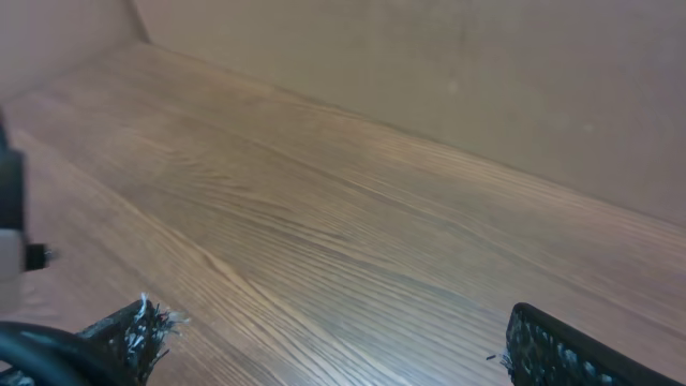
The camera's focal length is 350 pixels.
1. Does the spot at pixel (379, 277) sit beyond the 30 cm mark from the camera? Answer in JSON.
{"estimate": true}
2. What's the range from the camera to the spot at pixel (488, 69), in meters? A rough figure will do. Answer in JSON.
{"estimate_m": 0.49}
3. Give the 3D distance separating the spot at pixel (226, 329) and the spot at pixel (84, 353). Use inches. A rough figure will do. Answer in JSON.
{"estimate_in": 15}
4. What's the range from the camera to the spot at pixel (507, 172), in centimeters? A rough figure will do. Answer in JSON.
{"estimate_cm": 56}
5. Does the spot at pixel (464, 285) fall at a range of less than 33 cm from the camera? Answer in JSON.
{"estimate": false}
